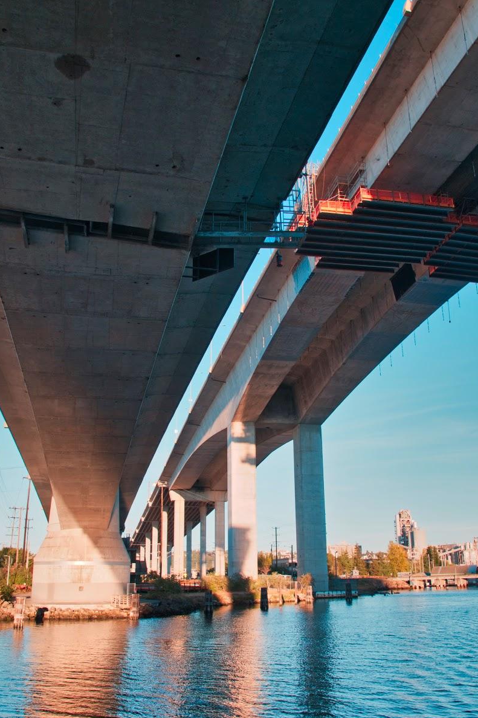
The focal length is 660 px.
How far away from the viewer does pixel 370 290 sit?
43952 mm

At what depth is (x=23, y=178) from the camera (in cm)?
1277

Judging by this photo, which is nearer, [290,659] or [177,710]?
[177,710]

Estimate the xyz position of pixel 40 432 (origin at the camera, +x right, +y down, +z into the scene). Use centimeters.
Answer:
(-818, 301, 2750)

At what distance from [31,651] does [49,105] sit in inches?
830

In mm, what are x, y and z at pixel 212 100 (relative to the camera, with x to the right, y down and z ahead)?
(-429, -4176, 10616)

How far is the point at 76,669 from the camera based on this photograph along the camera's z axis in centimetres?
2013

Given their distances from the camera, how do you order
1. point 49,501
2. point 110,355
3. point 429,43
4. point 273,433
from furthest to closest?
point 273,433
point 49,501
point 429,43
point 110,355

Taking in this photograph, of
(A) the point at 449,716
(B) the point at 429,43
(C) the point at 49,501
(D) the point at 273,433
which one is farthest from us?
(D) the point at 273,433

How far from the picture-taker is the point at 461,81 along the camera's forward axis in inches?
928

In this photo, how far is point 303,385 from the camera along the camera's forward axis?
59983 mm

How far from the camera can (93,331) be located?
18.9 metres

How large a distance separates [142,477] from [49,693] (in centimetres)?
3490

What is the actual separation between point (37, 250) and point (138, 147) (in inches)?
182

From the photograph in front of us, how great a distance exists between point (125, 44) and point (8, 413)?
29.0 meters

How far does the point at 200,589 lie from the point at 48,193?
60.1m

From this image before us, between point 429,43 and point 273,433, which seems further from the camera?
point 273,433

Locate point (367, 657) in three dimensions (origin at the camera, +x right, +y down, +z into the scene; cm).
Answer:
(436, 1007, 2244)

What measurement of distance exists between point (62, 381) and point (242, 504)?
38.7 meters

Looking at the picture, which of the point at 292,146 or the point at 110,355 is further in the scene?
the point at 110,355

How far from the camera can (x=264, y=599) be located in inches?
1998

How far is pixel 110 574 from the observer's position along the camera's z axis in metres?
41.8

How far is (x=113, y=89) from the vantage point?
10.5m
